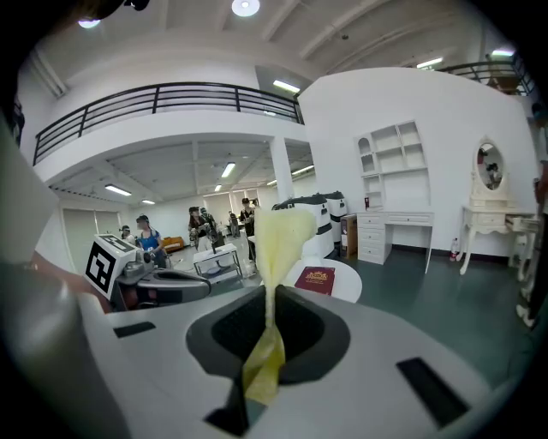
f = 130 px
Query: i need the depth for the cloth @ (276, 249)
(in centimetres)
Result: I'd estimate 11.0 centimetres.
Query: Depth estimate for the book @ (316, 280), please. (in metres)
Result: Around 0.525 metres.
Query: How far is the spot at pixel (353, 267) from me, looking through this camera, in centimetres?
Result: Close to 160.3 centimetres.
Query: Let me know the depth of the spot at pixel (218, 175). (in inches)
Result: Roughly 176.4 inches.
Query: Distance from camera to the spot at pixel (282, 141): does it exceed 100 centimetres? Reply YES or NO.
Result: YES
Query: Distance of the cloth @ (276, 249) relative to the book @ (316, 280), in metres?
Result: 0.511 metres or so.
